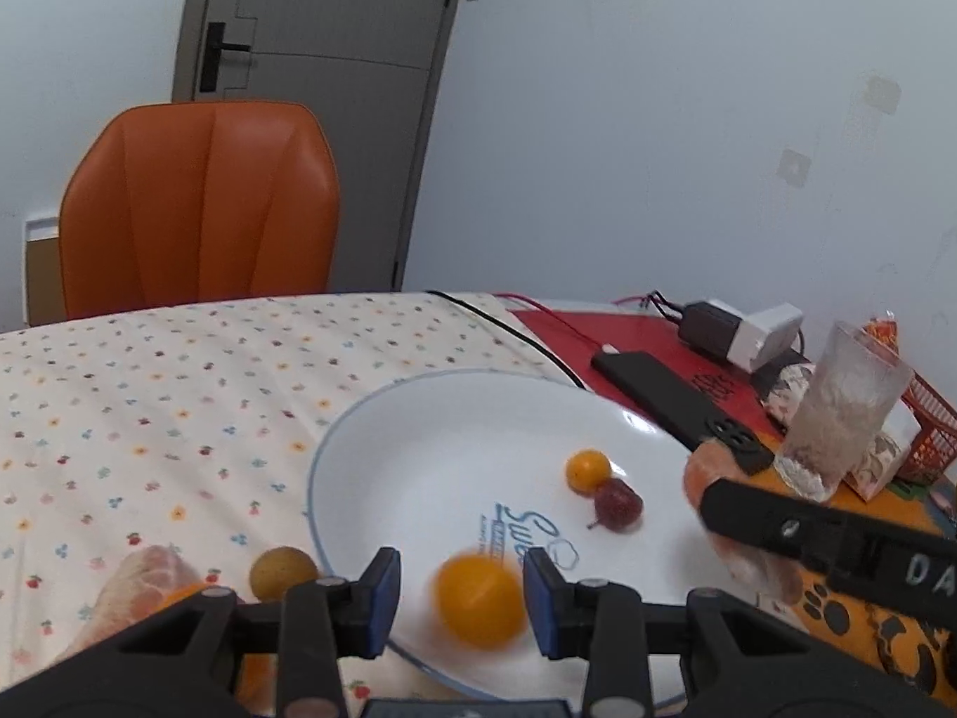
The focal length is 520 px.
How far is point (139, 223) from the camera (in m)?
0.693
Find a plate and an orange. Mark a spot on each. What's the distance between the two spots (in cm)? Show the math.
Plate: at (438, 465), depth: about 27.3 cm
Orange: at (590, 465), depth: about 27.5 cm
Difference in the image plane: about 8.1 cm
Depth difference = 27.5 - 27.3 = 0.2 cm
Straight-line distance = sqrt(difference in the image plane^2 + depth difference^2) = sqrt(8.1^2 + 0.2^2) = 8.1 cm
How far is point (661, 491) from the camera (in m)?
0.274
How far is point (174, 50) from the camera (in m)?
1.085
